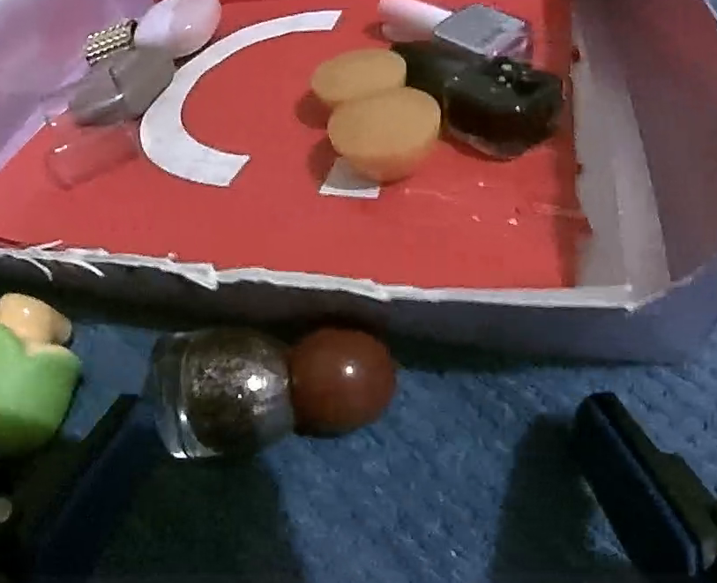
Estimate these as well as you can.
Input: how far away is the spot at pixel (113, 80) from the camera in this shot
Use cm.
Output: 22.4 cm
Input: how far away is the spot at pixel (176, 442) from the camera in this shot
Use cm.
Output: 11.7 cm
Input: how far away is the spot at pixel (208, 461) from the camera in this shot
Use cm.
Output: 13.3 cm
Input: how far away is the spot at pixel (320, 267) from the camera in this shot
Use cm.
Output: 16.2 cm
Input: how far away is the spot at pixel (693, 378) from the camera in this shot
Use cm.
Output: 12.4 cm
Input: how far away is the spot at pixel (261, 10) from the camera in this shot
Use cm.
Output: 27.6 cm
